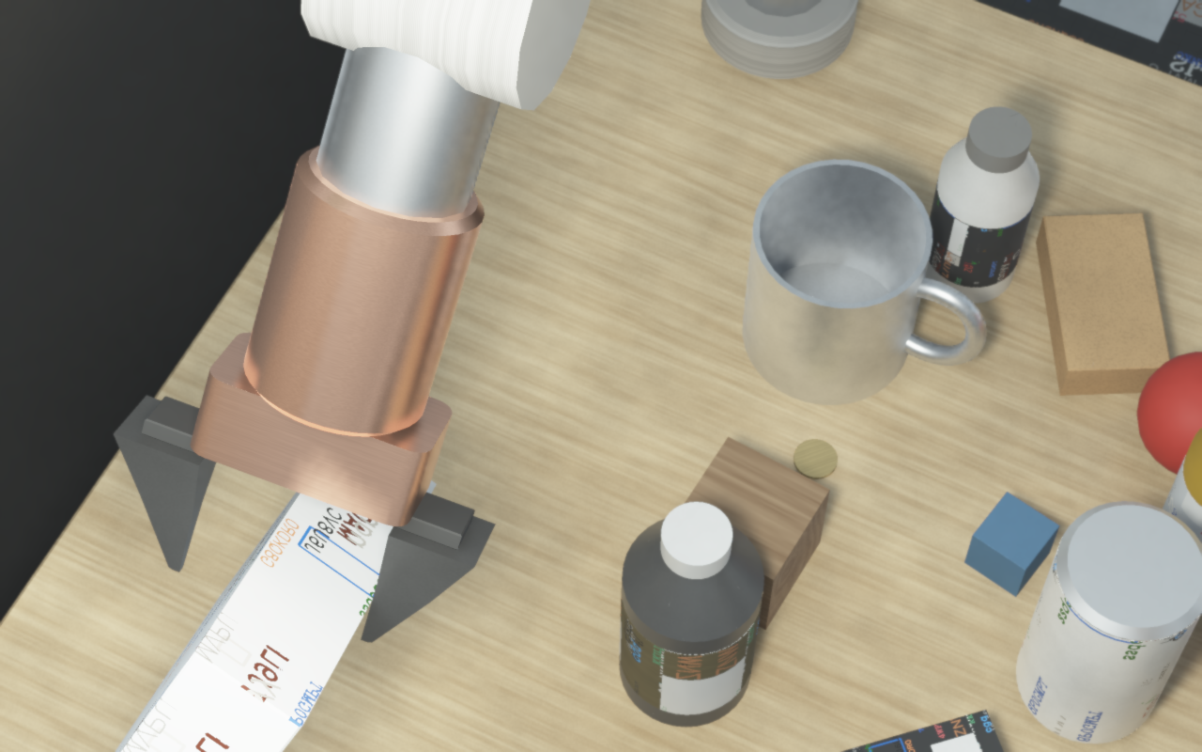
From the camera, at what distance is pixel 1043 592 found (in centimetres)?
108.2

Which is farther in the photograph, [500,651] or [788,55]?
[788,55]

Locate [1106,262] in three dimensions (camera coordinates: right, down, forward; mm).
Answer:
(255, -57, 1242)

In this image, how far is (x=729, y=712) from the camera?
114.3 cm

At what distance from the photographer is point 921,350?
121.5 cm

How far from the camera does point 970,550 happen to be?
3.841ft

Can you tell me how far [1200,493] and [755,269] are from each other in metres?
0.234

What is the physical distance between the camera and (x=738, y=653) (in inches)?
42.85

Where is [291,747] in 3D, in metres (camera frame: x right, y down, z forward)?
(-0.142, 0.171, 1.133)

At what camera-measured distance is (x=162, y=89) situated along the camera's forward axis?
140.5 centimetres

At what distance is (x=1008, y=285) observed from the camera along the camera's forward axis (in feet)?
4.140

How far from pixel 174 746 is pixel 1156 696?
1.694 ft

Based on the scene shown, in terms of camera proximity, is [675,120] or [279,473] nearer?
[279,473]

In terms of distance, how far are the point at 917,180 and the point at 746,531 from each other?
0.859ft

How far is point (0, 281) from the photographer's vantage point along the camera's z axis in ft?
4.317

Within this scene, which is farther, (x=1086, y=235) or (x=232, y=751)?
(x=1086, y=235)

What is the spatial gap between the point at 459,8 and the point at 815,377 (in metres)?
0.533
